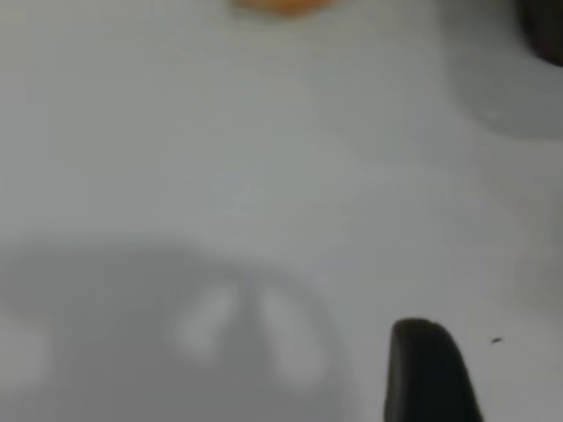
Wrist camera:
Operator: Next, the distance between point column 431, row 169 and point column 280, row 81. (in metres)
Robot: 0.082
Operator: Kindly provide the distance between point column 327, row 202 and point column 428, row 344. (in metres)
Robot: 0.291
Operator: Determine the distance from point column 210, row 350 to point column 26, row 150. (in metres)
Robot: 0.121
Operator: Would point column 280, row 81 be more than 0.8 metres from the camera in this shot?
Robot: no
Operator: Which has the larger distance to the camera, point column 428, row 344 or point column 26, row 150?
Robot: point column 26, row 150
